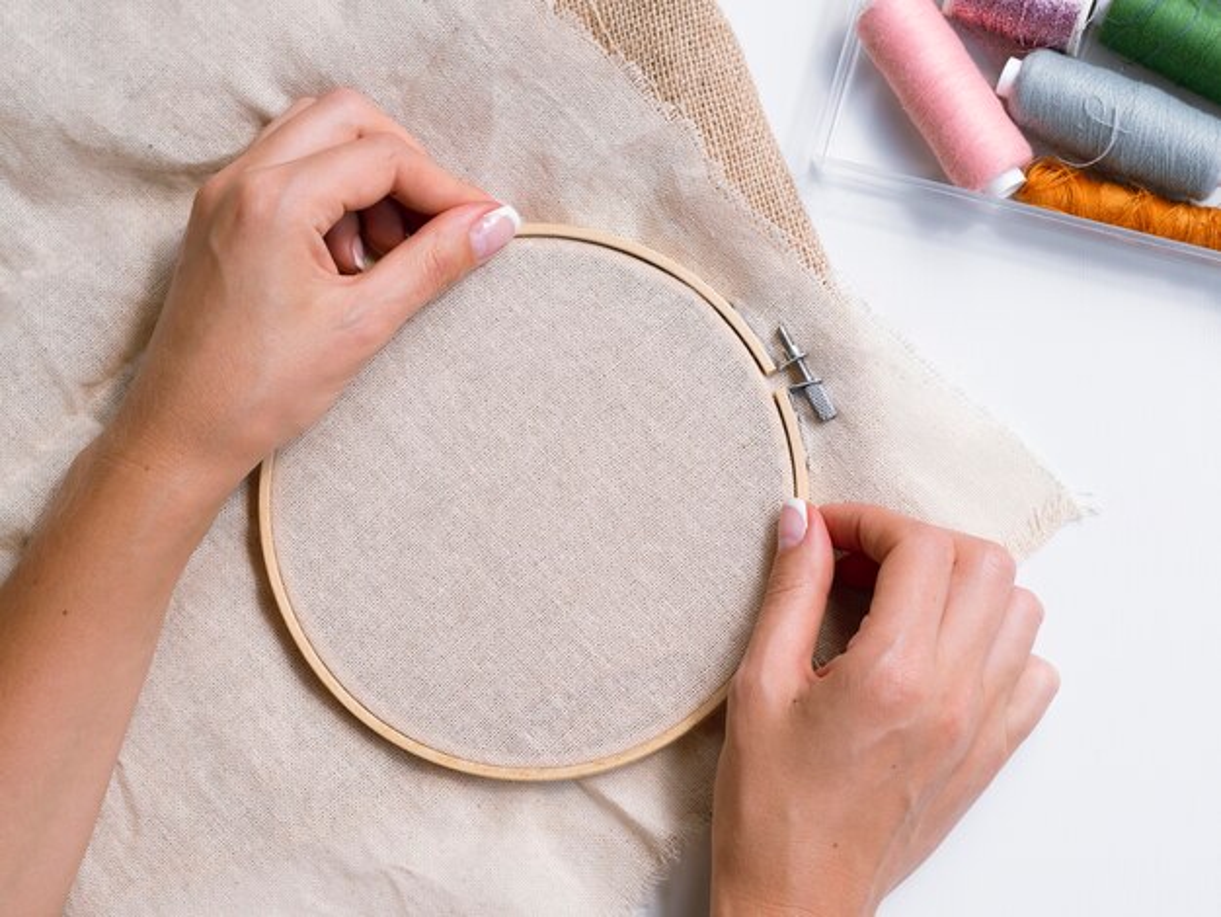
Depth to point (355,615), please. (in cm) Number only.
61.3

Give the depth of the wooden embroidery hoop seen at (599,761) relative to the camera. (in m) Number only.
0.612

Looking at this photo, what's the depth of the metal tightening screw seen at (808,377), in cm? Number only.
61.9

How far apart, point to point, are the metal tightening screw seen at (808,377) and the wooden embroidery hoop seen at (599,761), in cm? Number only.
14.0

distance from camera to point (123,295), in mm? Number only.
633

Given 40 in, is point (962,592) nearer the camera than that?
Yes

